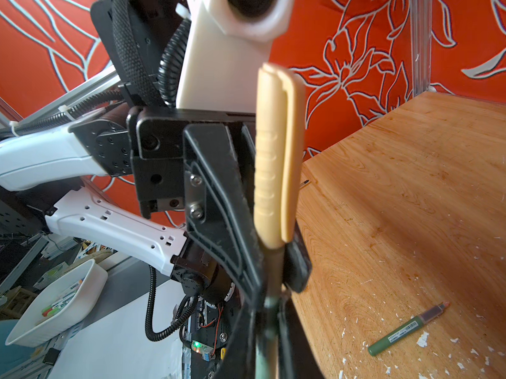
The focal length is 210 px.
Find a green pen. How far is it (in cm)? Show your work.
Pixel: (417, 321)
Edges: (369, 352), (449, 303)
Span in pixels = √((449 − 369)² + (352 − 303)²) = 94 px
Physical span ≈ 12.7 cm
Depth = focal length × physical span / span in pixels = 210 × 12.7 / 94 = 28.4 cm
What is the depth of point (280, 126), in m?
0.071
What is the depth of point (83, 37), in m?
0.457
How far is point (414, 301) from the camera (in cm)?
30.9
